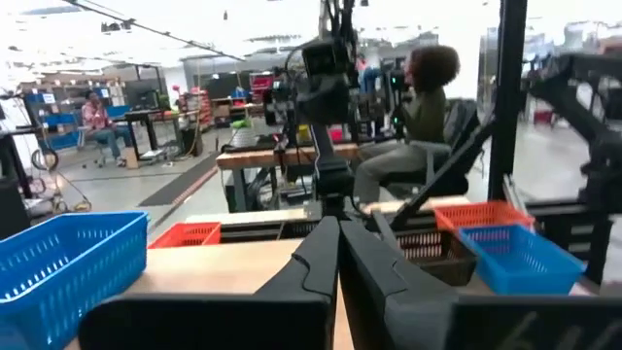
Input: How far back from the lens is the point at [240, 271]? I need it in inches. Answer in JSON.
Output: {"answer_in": 12.8}
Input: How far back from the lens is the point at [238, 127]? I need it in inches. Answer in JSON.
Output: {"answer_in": 77.5}
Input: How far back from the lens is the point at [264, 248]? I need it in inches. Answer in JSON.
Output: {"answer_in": 14.6}
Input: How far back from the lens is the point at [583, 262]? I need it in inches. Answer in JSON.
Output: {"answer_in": 27.2}
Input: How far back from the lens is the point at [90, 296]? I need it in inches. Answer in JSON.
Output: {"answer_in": 10.3}
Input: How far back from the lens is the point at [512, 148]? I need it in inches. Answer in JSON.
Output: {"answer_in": 25.0}
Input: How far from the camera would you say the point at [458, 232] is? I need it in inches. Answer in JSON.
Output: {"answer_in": 22.1}
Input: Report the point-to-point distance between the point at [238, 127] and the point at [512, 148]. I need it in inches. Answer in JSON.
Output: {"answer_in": 63.5}
